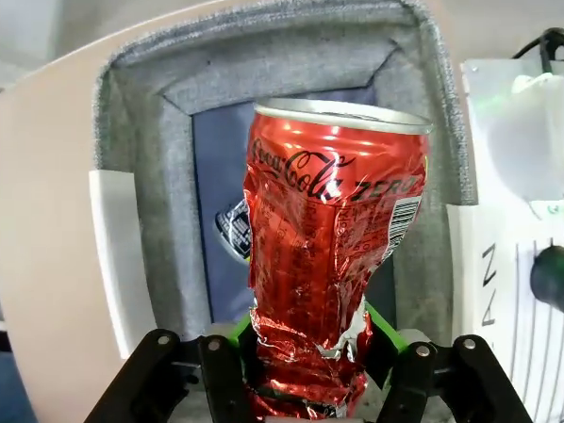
Check whether the spot at (x=176, y=254) lies at a greater depth than the spot at (x=373, y=230). (Y/N)
Y
which of the spot at (x=198, y=27) and the spot at (x=272, y=187) does the camera see from farther away
Measured from the camera, the farther of the spot at (x=198, y=27) and the spot at (x=272, y=187) is the spot at (x=198, y=27).
Tell me the distance between the camera and the spot at (x=53, y=290).
The scene depth at the spot at (x=53, y=290) is 13.4 inches.
Guess how far the spot at (x=388, y=240) is from the lens.
The distance from the camera to the spot at (x=388, y=240) is 3.8 inches.
What's the camera depth reading for the spot at (x=365, y=313)?
Looking through the camera, the spot at (x=365, y=313) is about 4.6 inches away.
need distance the spot at (x=373, y=230) to the spot at (x=53, y=290)
Straight-line distance, the spot at (x=373, y=230) to the spot at (x=53, y=290): 15.8 inches.
